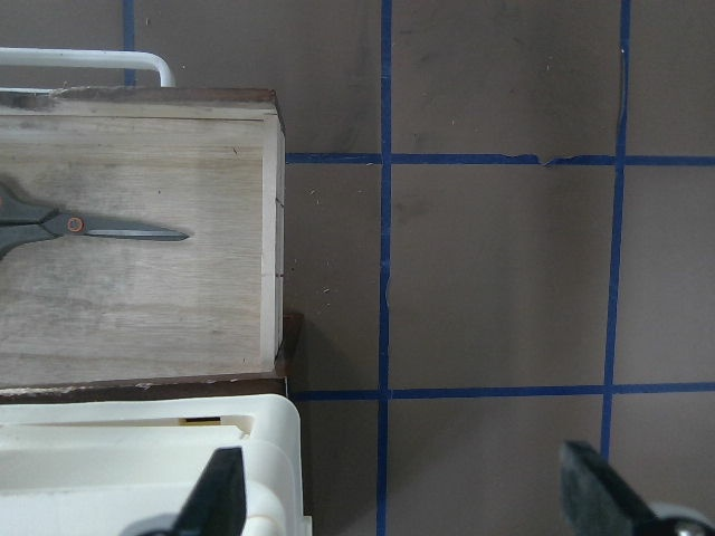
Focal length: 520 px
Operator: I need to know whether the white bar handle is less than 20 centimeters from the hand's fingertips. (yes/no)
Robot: No
